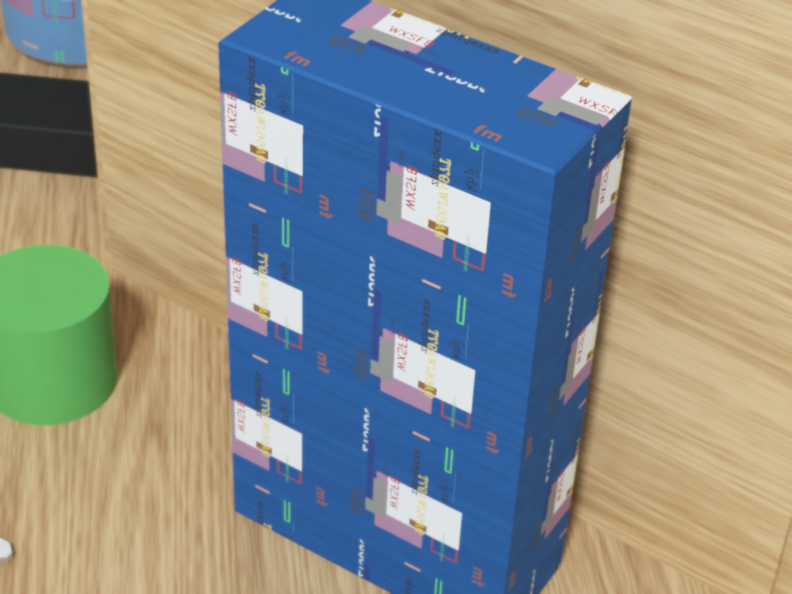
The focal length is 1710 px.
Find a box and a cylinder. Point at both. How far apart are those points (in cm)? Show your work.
Box: at (411, 291), depth ≈ 43.0 cm
Cylinder: at (54, 335), depth ≈ 53.2 cm
Gap across the image ≈ 11.1 cm
Depth gap = 53.2 - 43.0 = 10.2 cm
Straight-line distance = sqrt(gap across the image^2 + depth gap^2) = sqrt(11.1^2 + 10.2^2) = 15.1 cm
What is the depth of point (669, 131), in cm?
43.2
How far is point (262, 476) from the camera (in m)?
0.510
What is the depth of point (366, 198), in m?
0.420
